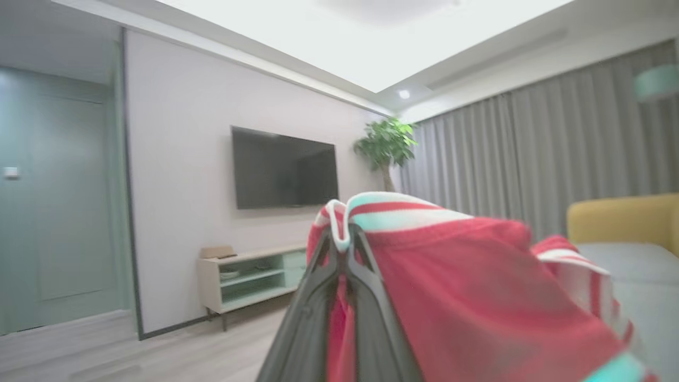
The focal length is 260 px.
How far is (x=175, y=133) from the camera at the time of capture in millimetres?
1951

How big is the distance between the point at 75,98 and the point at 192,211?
5.101ft

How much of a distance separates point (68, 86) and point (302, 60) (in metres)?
2.096

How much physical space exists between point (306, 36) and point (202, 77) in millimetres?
1102

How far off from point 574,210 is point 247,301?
2676 mm

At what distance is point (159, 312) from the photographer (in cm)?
175.7

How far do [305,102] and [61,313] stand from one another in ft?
9.552

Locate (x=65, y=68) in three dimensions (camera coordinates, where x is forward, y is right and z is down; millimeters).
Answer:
(2066, -2314, -1218)

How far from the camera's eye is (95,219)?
2.190 meters

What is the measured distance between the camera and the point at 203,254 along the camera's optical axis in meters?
1.928

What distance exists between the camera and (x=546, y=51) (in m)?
2.731

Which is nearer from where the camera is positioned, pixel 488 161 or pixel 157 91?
pixel 157 91

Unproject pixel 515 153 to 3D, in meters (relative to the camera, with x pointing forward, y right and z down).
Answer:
(3.017, 2.056, -0.687)

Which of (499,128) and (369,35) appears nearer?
(369,35)

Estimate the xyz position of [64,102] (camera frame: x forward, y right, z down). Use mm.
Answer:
(2103, -2338, -939)

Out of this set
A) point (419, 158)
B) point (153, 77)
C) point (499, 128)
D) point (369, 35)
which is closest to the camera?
point (153, 77)

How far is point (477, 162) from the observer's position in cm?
333.6

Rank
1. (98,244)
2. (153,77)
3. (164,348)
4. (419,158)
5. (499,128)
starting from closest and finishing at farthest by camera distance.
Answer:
(164,348)
(153,77)
(98,244)
(499,128)
(419,158)

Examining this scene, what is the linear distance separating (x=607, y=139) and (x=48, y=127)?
5.044m

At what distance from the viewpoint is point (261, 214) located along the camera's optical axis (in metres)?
2.346

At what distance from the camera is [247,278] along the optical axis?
1933 millimetres

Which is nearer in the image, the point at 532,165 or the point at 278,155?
the point at 278,155

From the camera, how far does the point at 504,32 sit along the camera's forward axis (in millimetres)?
2472
